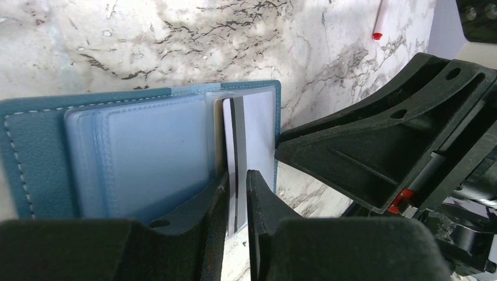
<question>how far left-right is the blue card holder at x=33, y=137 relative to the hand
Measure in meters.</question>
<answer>Left by 0.072 m</answer>
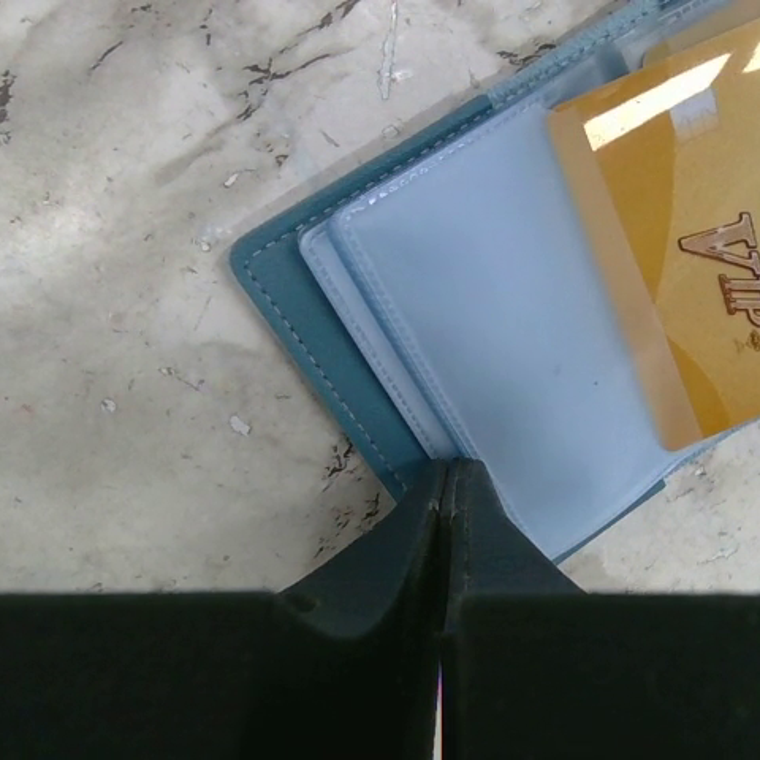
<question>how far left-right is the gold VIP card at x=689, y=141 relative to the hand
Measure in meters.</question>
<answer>Right by 0.048 m</answer>
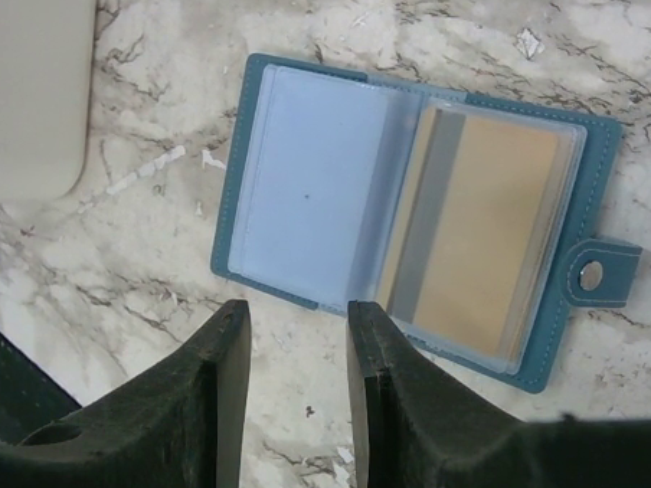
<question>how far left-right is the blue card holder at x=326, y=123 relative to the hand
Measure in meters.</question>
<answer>Right by 0.007 m</answer>
